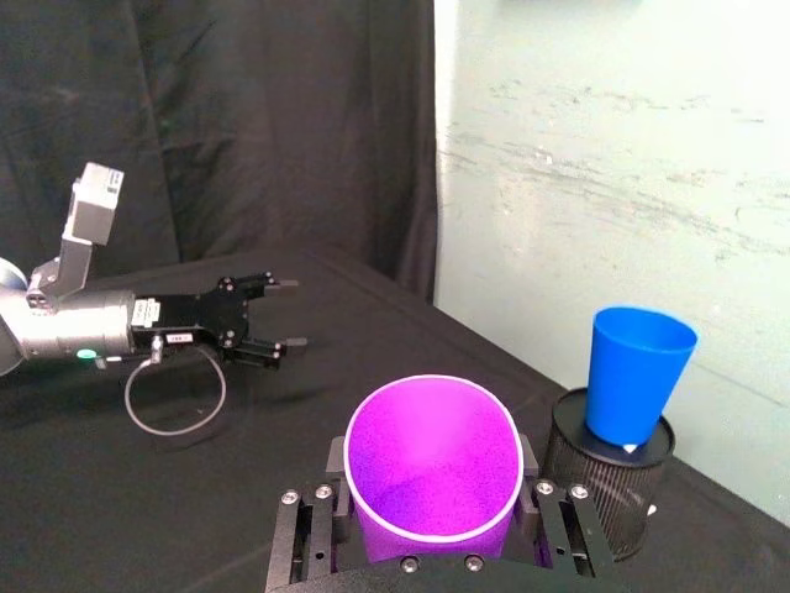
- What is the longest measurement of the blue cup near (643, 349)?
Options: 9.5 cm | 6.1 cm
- 9.5 cm
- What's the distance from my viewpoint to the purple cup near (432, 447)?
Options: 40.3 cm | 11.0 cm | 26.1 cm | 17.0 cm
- 17.0 cm
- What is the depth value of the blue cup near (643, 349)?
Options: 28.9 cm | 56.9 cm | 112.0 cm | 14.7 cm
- 28.9 cm
